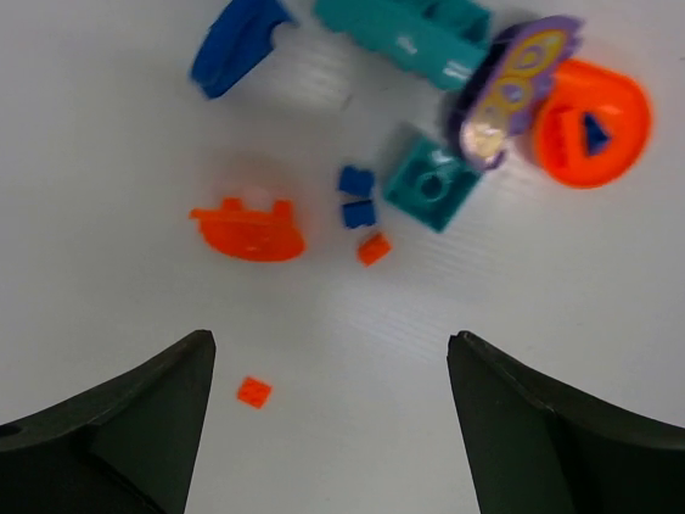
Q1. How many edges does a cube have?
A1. 12 edges

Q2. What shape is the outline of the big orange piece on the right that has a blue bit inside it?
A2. It is roughly round.

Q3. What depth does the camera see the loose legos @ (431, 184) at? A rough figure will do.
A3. 21 cm

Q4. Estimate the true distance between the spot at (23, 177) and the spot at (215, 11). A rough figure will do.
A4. 12 cm

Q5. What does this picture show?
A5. It shows a pale surface with colourful plastic toy blocks and pieces scattered across it, seen from above between two dark gripper fingers.

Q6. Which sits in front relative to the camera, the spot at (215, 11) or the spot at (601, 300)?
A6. the spot at (215, 11)

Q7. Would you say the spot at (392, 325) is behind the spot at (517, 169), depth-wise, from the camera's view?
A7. yes

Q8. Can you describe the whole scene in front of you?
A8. You are looking down at a light-coloured surface with orange, blue, teal and purple plastic toy pieces on it. Most of the pieces are towards the top of the view, with a lone small orange block nearer the bottom. Your two dark gripper fingers reach in from the lower corners.

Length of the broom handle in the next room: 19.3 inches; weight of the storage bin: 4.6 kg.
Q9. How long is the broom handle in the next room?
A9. 19.3 inches

